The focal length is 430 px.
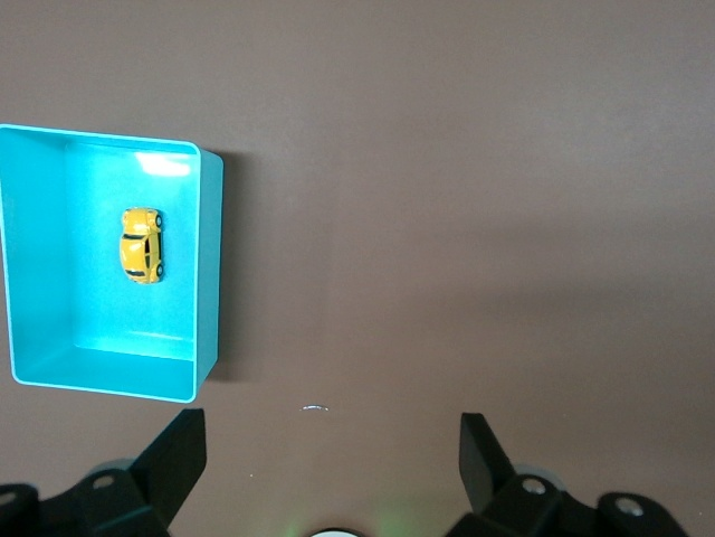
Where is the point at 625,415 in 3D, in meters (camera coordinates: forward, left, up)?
(0.636, -0.391, -0.211)

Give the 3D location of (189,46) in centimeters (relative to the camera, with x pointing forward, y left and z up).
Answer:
(55.5, 22.2, 29.3)

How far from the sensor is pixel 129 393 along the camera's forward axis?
1.798 feet

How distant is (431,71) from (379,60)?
68 millimetres

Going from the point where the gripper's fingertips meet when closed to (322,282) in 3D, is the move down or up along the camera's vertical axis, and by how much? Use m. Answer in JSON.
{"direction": "up", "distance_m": 0.049}

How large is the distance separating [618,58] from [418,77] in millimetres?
251

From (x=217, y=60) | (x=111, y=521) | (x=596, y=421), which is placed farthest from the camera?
(x=596, y=421)

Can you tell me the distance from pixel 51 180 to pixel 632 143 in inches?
30.36

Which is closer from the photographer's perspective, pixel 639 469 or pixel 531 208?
pixel 531 208

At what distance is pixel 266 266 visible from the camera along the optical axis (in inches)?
24.07

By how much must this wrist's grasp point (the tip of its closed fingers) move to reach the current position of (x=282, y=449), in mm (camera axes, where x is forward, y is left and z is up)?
(505, 112, -210)

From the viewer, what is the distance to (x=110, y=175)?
0.594m

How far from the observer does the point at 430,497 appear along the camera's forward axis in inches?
26.63

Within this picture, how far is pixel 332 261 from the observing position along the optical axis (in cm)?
60.6

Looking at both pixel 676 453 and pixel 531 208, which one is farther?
pixel 676 453

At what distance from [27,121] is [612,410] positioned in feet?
3.026

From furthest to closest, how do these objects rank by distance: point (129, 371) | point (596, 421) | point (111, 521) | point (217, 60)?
point (596, 421)
point (129, 371)
point (217, 60)
point (111, 521)

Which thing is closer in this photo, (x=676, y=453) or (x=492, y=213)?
(x=492, y=213)

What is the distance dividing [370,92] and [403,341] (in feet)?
1.125

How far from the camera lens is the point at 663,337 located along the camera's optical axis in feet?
2.001

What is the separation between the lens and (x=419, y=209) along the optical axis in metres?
0.587

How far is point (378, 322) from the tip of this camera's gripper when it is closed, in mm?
458

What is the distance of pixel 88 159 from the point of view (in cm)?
59.0

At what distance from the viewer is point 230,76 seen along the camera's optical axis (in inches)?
22.07

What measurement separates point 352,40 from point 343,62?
0.028 meters

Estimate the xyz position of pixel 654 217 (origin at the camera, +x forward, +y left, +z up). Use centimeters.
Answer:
(57.7, -39.4, 7.5)

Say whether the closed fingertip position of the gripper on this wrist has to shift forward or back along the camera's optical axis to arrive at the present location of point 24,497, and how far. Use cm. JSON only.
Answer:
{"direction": "back", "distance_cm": 6.5}
